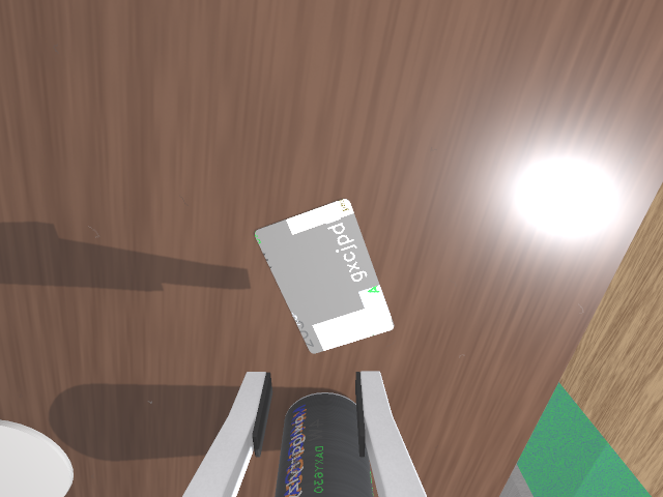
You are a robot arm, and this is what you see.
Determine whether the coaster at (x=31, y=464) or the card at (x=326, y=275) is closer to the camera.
The card
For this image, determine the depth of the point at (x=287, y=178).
19.0 centimetres
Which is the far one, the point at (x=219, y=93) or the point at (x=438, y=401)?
The point at (x=438, y=401)
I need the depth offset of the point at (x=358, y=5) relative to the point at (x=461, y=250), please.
-4.4 centimetres
